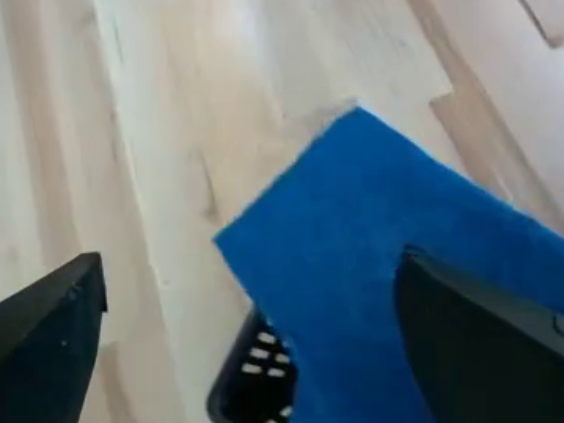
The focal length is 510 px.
Prompt: Looking at this photo, what's the depth of the black basket at (250,398)?
Response: around 20.3 cm

Prompt: quick one: wrist camera frame, up or down for the fingers to point at the black basket at (250,398)
Response: down

